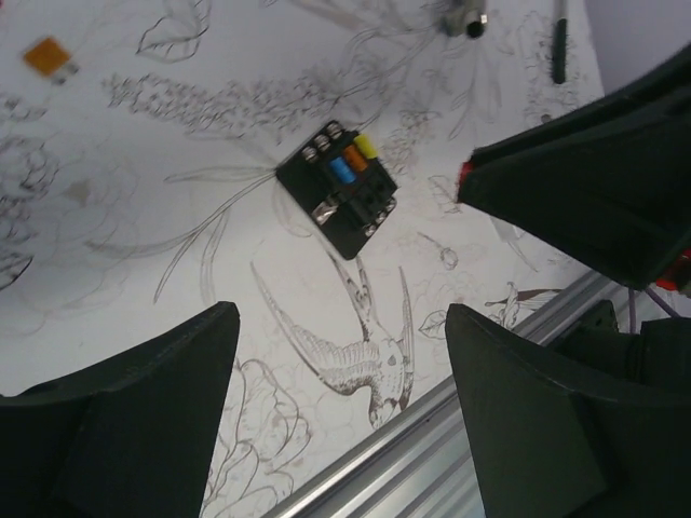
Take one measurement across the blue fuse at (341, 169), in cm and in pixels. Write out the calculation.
Real size: about 2.1 cm
Endpoints: (333, 159), (352, 183)
Size in the image = sqrt((352 - 333)^2 + (183 - 159)^2) = 31 px
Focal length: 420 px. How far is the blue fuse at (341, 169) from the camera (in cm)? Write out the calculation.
Depth = focal length * real size / size in the image = 420 * 2.1 / 31 = 28.5 cm
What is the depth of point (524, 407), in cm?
8.2
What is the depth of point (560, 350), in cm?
47.0
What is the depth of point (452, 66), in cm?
41.0
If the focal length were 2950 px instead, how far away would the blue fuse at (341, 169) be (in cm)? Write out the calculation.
Depth = focal length * real size / size in the image = 2950 * 2.1 / 31 = 199.8 cm
